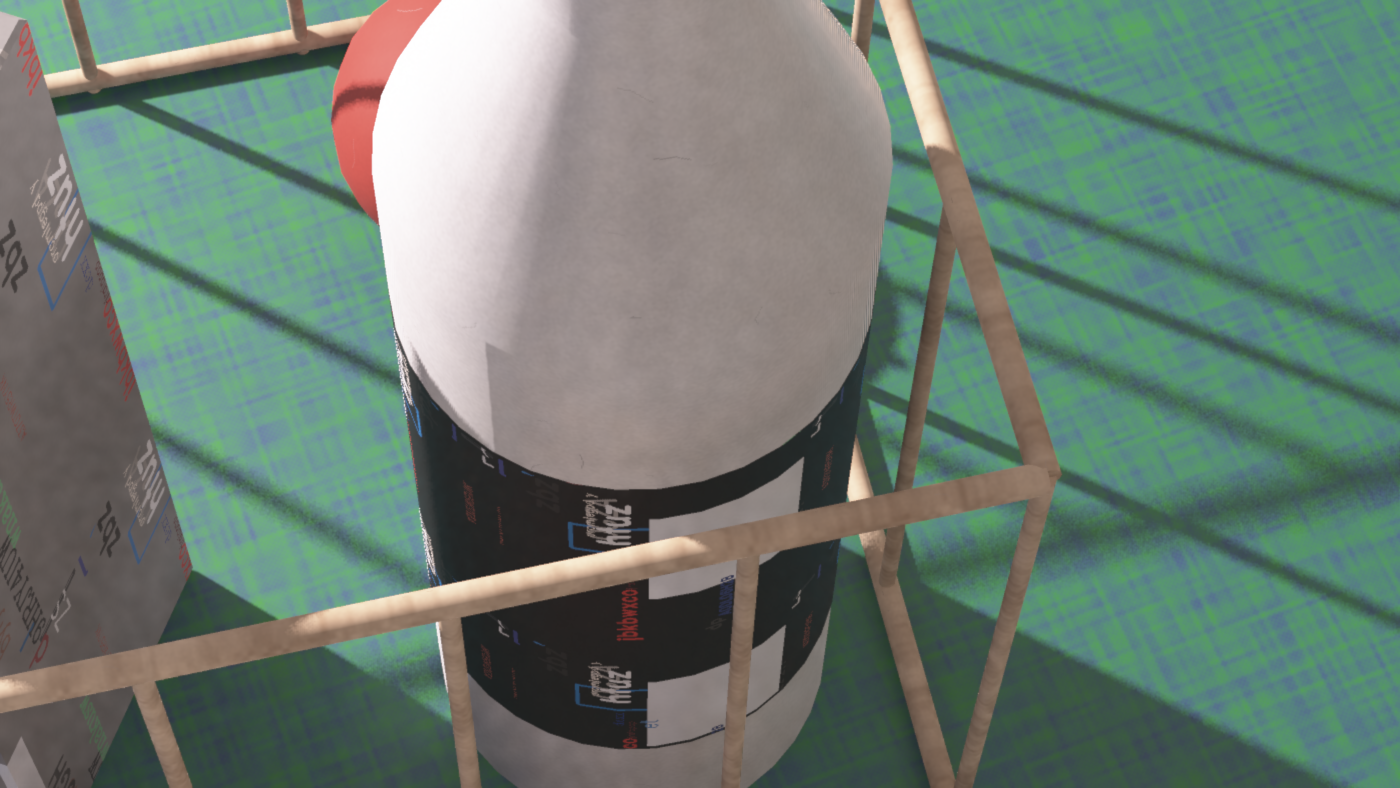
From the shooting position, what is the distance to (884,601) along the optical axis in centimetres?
63.1

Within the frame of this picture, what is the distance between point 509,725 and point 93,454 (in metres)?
0.093

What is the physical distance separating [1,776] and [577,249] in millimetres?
192

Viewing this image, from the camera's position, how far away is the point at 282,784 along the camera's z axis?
2.023ft

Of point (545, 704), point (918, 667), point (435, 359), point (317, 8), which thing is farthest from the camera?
point (317, 8)

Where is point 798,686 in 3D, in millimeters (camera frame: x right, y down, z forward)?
(18, 55, 595)

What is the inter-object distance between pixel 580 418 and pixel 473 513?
0.056 metres

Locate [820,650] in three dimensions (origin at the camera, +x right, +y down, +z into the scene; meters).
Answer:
(0.023, 0.048, 0.601)

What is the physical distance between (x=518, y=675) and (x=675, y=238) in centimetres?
14.9

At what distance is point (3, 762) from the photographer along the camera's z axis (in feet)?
1.835

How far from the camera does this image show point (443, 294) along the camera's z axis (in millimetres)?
452

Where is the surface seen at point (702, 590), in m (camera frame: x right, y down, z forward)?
(0.000, 0.032, 0.519)

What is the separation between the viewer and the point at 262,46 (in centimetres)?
68.7

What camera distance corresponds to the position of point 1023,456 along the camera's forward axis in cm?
47.7

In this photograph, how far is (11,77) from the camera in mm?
463

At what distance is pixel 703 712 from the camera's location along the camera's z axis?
56.9 cm

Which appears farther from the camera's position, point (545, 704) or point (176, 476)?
point (176, 476)

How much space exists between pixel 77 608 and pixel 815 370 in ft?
0.553

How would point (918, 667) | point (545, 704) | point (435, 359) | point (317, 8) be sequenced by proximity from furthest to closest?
point (317, 8) > point (918, 667) > point (545, 704) > point (435, 359)

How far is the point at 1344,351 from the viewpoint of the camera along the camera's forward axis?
66.4 centimetres

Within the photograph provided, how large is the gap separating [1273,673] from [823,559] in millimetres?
125

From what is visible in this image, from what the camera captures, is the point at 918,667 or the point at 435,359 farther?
the point at 918,667

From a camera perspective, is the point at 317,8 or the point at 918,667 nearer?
the point at 918,667
